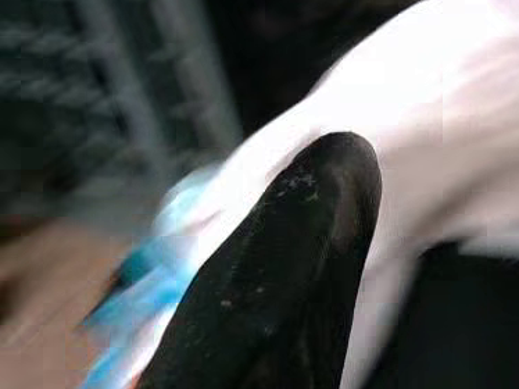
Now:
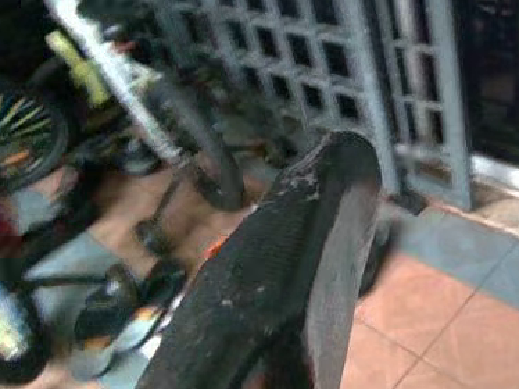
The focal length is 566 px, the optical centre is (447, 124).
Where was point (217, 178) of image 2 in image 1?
out of view
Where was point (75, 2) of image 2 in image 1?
out of view
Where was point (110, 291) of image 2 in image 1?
out of view
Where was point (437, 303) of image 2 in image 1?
hidden
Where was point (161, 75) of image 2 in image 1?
out of view
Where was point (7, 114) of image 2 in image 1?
out of view
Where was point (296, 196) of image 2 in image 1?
on the gripper
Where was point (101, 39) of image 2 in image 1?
out of view
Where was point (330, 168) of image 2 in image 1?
on the gripper
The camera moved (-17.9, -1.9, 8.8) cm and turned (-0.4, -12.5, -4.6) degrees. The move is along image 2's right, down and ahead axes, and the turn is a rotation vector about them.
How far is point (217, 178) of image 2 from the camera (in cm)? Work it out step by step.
Match in image 1: out of view, so can't triangulate
Depth: about 126.1 cm
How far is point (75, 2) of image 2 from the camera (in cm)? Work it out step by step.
Match in image 1: out of view, so can't triangulate
Depth: about 131.1 cm
